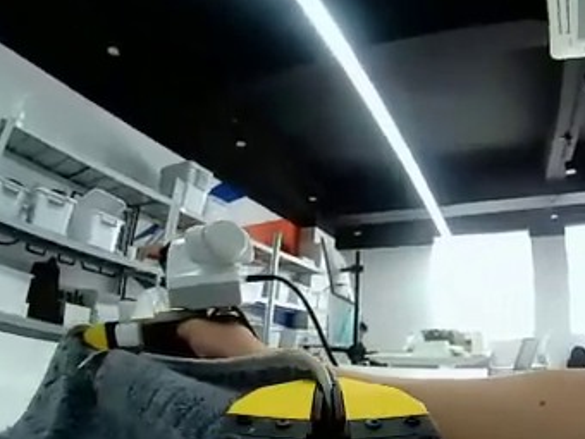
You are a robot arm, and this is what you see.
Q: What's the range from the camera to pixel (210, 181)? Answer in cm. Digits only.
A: 338
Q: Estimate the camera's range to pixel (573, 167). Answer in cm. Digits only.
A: 314
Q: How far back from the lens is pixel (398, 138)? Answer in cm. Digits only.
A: 302
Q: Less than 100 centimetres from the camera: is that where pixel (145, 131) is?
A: nope
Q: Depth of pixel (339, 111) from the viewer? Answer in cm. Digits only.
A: 343
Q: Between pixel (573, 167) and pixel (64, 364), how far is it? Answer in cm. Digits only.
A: 445
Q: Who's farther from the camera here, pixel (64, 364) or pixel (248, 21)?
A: pixel (248, 21)
